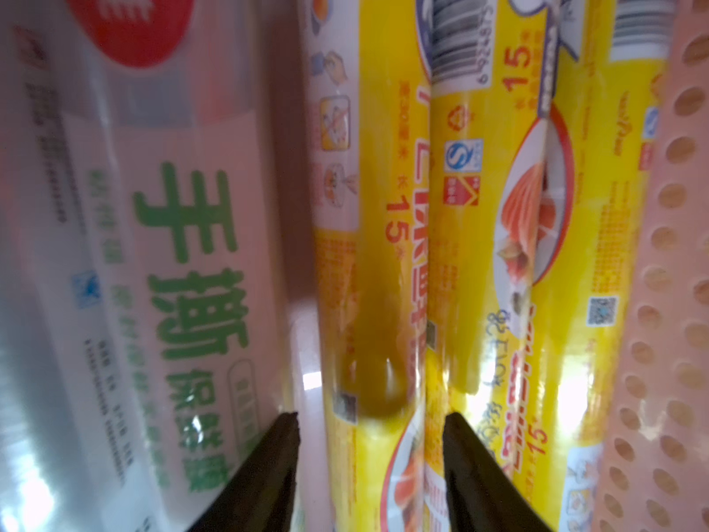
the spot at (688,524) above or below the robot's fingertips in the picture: below
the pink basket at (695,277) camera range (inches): 4
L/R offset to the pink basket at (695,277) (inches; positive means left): -5
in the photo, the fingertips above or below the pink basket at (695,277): below
